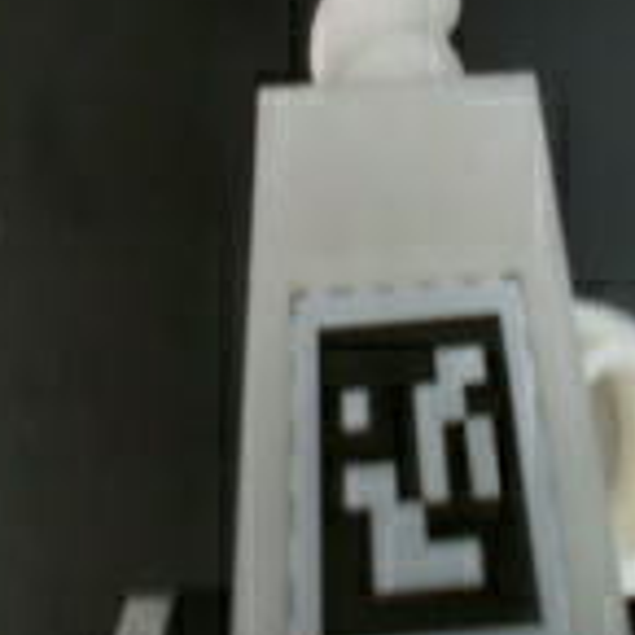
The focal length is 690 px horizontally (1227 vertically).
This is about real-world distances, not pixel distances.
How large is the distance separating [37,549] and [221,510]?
0.144 ft

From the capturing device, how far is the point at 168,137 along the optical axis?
6.81 inches

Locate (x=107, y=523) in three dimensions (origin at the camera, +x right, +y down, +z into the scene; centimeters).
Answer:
(-5.1, 2.8, 17.5)

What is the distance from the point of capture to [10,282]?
172 millimetres

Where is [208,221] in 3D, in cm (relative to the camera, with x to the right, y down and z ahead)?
(-2.7, -1.4, 17.4)

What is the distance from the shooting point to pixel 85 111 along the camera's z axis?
0.17m

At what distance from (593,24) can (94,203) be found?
0.13 metres

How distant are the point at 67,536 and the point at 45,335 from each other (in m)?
0.03

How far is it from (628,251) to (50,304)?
147 mm

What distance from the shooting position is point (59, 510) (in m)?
0.17

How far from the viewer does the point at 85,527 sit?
6.90 inches

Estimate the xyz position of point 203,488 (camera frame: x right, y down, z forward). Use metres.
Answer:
(-0.028, 0.024, 0.176)

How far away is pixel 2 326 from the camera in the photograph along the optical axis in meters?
0.17

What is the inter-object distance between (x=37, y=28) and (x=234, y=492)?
3.12 inches

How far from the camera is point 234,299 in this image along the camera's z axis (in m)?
0.17

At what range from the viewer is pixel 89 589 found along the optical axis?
176mm

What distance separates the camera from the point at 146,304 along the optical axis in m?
0.17

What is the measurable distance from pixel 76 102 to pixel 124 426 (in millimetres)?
46
